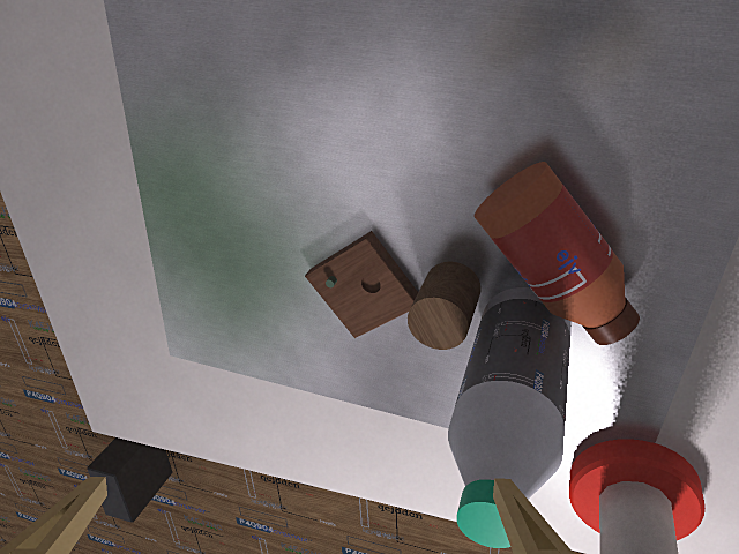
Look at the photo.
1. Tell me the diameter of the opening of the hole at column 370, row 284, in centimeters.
1.4cm
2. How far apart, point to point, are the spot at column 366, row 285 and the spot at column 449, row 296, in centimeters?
7.8cm
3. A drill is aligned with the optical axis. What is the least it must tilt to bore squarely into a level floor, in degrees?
35°
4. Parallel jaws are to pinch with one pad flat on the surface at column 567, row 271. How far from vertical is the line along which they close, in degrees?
13°
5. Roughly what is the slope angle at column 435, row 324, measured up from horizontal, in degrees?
0°
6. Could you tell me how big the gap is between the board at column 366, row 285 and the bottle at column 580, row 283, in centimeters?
7.9cm
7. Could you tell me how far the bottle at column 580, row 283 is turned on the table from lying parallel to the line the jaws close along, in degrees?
46°
